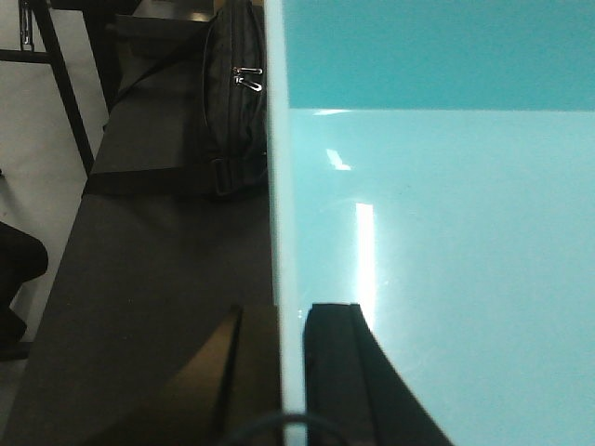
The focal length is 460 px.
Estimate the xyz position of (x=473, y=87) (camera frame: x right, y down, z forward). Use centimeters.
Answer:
(9.1, -5.6, 22.6)

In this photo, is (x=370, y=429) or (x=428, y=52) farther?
(x=428, y=52)

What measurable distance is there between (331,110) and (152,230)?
1.421 ft

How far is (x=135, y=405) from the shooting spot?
0.458 metres

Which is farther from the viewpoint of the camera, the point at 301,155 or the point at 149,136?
the point at 149,136

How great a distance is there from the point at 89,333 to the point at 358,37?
43.9cm

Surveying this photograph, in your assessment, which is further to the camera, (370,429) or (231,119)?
(231,119)

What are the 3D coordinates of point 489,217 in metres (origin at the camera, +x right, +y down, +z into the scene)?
(0.094, 0.007, 0.214)

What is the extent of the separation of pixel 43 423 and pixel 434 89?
1.423 ft

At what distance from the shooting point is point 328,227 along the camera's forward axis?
8.18 inches

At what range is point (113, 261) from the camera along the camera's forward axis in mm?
567

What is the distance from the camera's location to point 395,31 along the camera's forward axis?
0.199 metres

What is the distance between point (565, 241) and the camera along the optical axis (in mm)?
214

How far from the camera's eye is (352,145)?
0.225 meters

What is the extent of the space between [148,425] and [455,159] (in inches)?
7.64

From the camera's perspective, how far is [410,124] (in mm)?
230

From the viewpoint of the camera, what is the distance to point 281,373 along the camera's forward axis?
8.3cm

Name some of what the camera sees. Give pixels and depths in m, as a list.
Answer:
- blue bin (437, 213): 0.213 m
